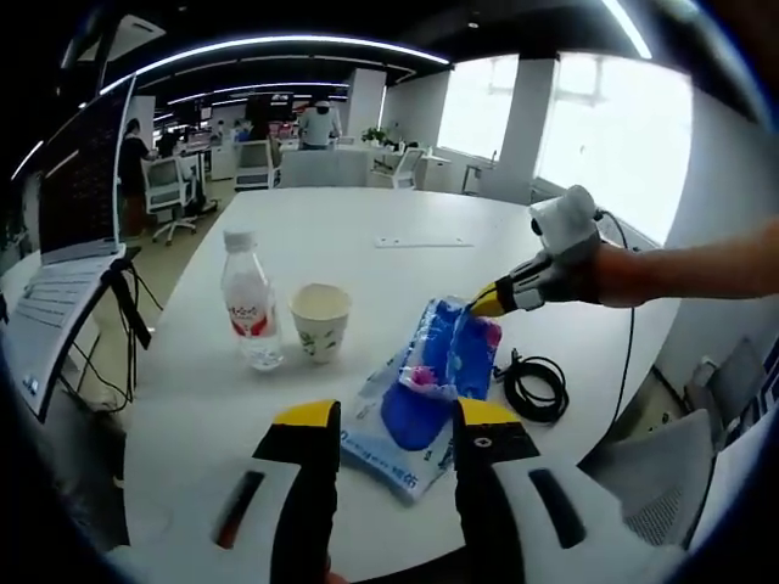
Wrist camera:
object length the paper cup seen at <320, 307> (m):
0.087
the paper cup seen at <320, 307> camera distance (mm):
302
